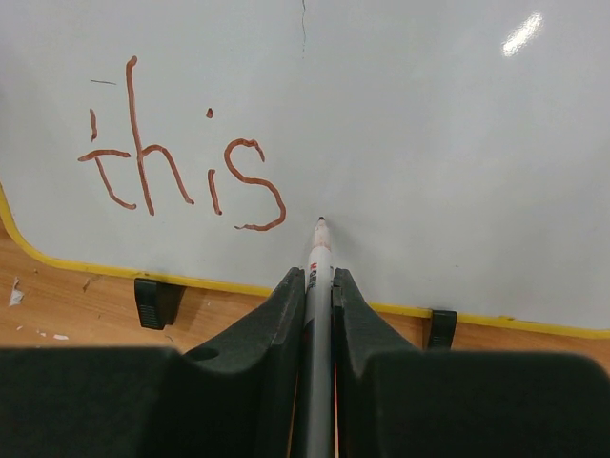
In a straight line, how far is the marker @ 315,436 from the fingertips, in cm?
The marker @ 315,436 is 6.9 cm away.
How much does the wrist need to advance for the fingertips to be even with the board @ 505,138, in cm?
5.8 cm ahead.
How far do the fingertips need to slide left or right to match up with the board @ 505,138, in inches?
Just about 3.0 in to the right.
